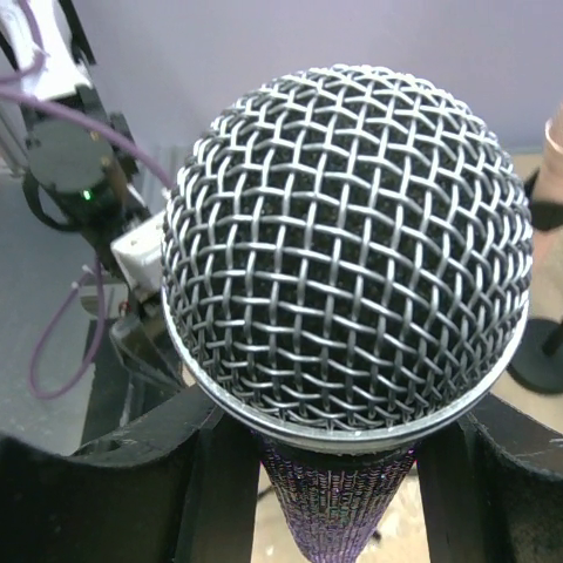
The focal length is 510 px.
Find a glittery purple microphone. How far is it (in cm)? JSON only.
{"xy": [347, 246], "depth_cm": 6.9}
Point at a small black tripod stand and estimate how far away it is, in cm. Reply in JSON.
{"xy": [548, 368], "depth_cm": 64.5}
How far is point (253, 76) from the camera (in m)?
0.792
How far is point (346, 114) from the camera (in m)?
0.073
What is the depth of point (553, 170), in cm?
38.9
